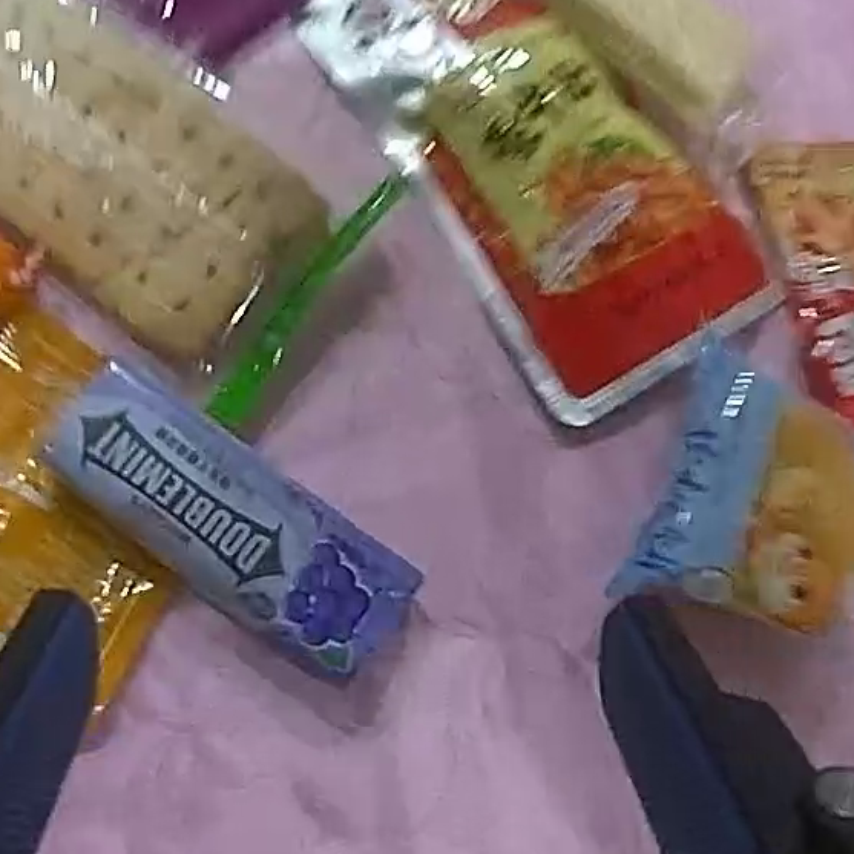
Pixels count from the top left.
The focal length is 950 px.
To put the cracker pack located at (97,158) where the blue Doublemint pack located at (235,518) is, should it go right or left in the photo? Answer: right
Toward the cracker pack located at (97,158) in the image: is the blue Doublemint pack located at (235,518) moved up or down? Answer: up
Assess: is the blue Doublemint pack located at (235,518) too wide for a finger spread of 6 cm? Answer: no
